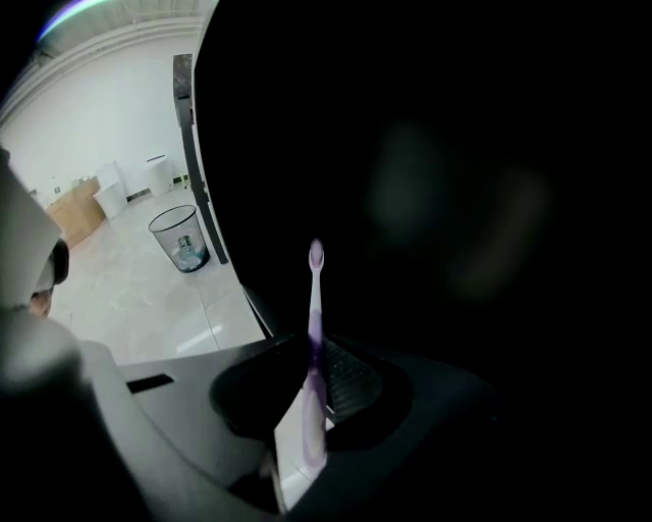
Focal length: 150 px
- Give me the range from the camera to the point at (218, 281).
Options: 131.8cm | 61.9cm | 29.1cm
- 61.9cm
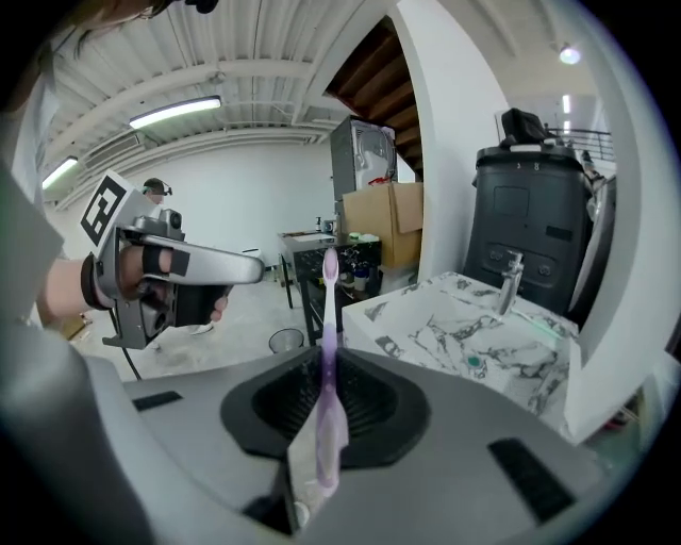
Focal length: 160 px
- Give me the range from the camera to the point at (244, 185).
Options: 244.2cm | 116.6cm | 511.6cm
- 244.2cm
